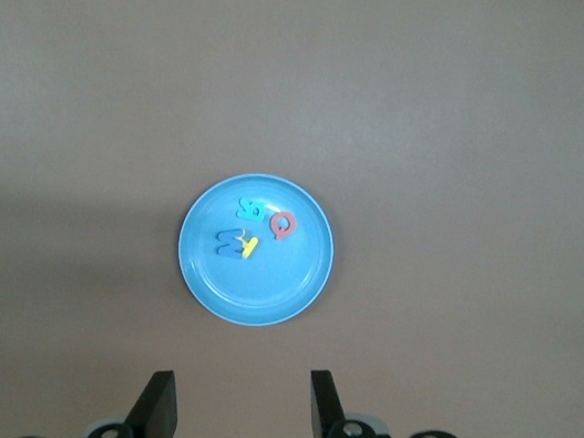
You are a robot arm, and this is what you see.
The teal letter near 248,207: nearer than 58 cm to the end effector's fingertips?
yes
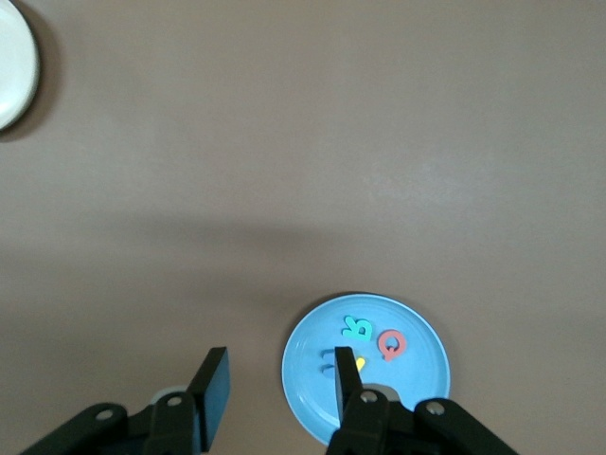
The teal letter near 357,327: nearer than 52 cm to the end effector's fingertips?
yes
